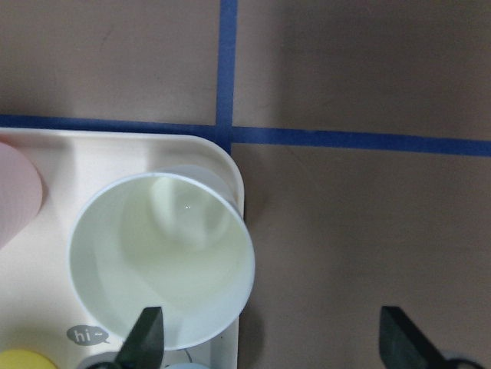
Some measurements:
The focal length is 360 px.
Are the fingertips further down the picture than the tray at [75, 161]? Yes
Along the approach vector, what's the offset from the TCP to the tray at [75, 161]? ~63 mm
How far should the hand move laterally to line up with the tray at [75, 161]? Left by 118 mm
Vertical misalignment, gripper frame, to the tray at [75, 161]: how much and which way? Up by 65 mm
